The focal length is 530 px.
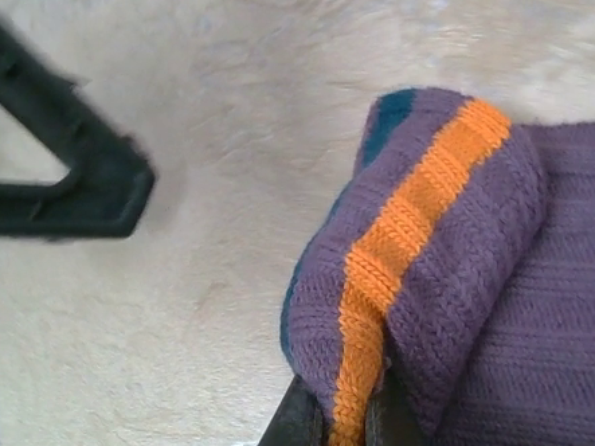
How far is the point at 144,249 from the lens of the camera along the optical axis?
0.570 ft

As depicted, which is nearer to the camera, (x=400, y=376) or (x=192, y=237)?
(x=400, y=376)

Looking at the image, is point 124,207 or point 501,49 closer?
point 124,207

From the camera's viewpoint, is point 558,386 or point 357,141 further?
point 357,141

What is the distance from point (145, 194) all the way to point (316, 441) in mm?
55

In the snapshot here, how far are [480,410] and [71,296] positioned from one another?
143mm

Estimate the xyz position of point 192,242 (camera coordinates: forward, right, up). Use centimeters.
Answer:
(16.3, -3.1, -0.6)

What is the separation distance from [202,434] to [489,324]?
0.251 ft

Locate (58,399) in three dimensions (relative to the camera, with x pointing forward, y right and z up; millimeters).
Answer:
(167, -73, -54)

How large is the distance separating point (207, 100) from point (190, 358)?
0.091 metres

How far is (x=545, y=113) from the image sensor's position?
0.117m

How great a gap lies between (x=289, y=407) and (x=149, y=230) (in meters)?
0.113

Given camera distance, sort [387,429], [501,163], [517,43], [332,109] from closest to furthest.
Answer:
[387,429] → [501,163] → [517,43] → [332,109]

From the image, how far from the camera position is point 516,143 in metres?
0.096

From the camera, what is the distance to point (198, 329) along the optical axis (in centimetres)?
14.8

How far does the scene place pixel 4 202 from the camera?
0.098m

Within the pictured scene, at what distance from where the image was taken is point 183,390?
0.465ft

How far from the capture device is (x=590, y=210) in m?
0.099

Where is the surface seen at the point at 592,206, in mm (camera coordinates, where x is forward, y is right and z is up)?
(99, 58, 3)

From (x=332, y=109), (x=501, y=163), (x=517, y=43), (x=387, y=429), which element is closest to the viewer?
(x=387, y=429)

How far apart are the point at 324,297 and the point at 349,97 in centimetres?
8.1

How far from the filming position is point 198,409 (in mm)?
137

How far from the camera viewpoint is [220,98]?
185mm
